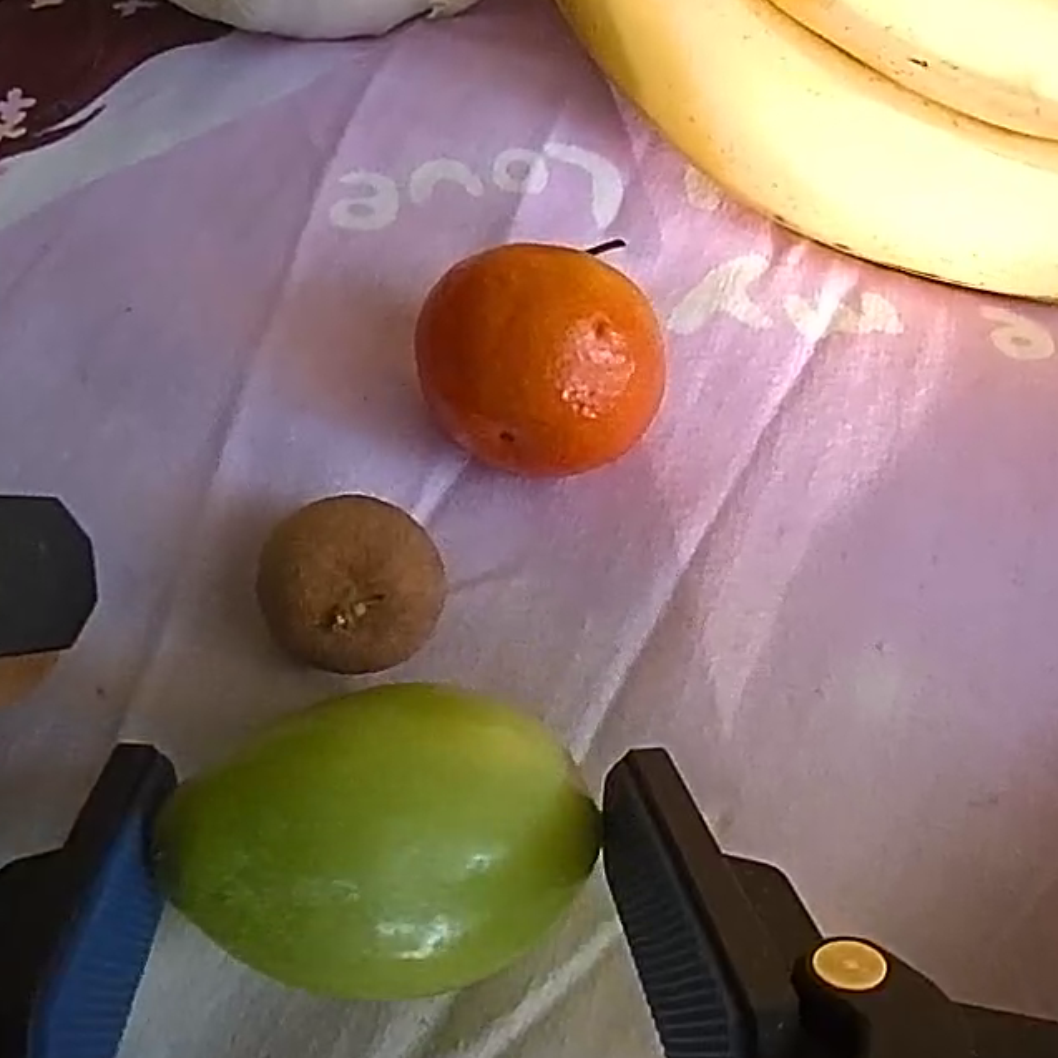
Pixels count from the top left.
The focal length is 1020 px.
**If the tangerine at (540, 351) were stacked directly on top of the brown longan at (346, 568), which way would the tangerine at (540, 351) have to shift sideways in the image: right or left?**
left

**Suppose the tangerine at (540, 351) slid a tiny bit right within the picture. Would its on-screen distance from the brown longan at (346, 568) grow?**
yes

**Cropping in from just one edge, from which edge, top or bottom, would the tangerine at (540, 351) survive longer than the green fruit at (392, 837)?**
bottom

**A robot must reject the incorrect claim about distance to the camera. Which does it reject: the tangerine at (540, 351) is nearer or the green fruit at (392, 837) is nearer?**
the tangerine is nearer

